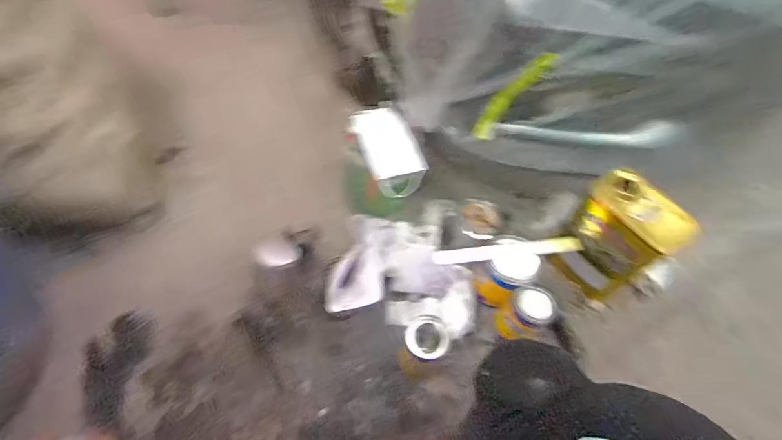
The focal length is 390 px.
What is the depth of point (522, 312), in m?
0.697
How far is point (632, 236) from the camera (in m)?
0.705
